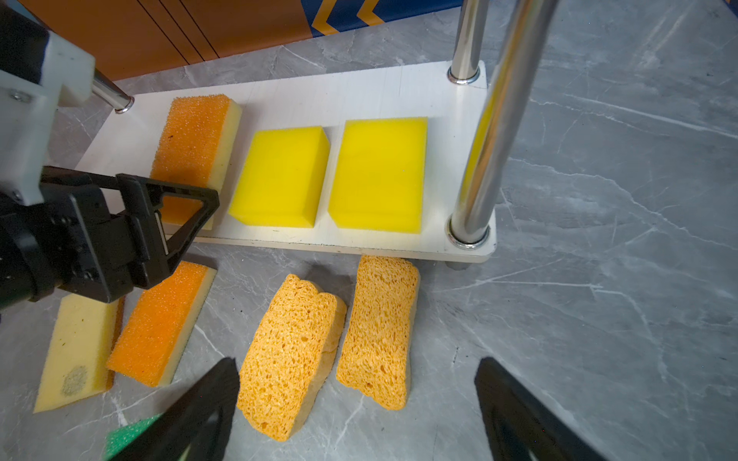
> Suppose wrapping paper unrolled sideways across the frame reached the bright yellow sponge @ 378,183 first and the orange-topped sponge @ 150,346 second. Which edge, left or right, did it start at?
right
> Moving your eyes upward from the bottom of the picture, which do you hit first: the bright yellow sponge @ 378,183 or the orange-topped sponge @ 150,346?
the orange-topped sponge
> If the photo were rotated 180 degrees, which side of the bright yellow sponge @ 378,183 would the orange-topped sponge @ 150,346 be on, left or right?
right
